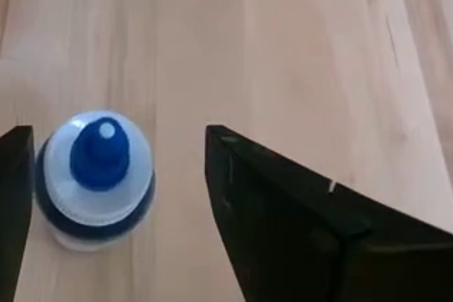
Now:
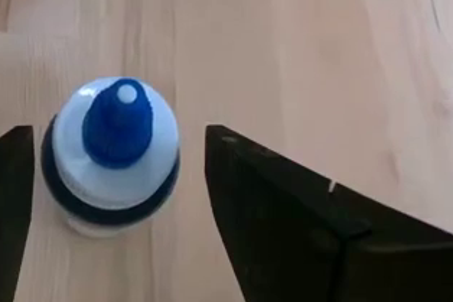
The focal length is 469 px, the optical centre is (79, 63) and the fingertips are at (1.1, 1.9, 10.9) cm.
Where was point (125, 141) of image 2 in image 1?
[106, 168]
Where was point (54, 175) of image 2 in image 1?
[44, 195]
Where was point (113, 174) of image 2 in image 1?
[96, 195]
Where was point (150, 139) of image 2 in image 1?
[128, 166]
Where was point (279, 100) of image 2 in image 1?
[251, 125]
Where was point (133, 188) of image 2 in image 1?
[114, 207]
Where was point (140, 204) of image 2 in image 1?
[120, 221]
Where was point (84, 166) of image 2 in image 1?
[71, 188]
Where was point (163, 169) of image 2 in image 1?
[140, 191]
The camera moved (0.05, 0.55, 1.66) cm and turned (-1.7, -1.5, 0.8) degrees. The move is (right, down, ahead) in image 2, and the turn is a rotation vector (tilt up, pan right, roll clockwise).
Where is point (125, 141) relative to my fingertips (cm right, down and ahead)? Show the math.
In image 1: (106, 168)
Lens distortion: small
Without the rotation = (106, 168) rotated by (1.7, 1.5, -0.8) degrees = (119, 153)
Disparity in y = 153 - 141 = 12 px
Pixels from centre = 153 - 63 = 90 px
Depth = (focal length × move down - pixels from centre × move ahead) / disparity = (469 × 0.55 - 90 × 1.66) / 12 = (257.95 - 149.4) / 12 = 108.55 / 12 = 9.0 cm
Right of the camera = (x - centre x) × depth / focal length = (125 - 79) × 9.0 / 469 = 0.9 cm
Down from the camera = (y - centre y) × depth / focal length = (141 - 63) × 9.0 / 469 = 1.5 cm
Offset = (right, down, depth) - fingertips = (0.9, 1.5, 9.0) - (1.1, 1.9, 10.9) = (-0.2, -0.4, -1.9) cm
Between the fingers? yes
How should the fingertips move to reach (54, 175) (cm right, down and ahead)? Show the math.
In image 1: (44, 195)
Lens distortion: small
Without the rotation = (44, 195) rotated by (1.7, 1.5, -0.8) degrees = (58, 180)
Disparity in y = 180 - 175 = 5 px, too small to triangulate
Depth ≈ 10.7 cm
Right of the camera = (x - centre x) × depth / focal length = (54 - 79) × 10.7 / 469 = -0.6 cm
Down from the camera = (y - centre y) × depth / focal length = (175 - 63) × 10.7 / 469 = 2.6 cm
Offset = (right, down, depth) - fingertips = (-0.6, 2.6, 10.7) - (1.1, 1.9, 10.9) = (-1.7, 0.7, -0.2) cm
Between the fingers? yes
